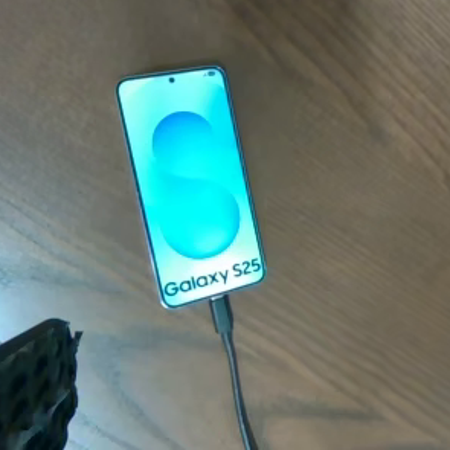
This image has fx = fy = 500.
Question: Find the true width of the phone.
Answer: 7 centimeters

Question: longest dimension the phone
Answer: 14 centimeters

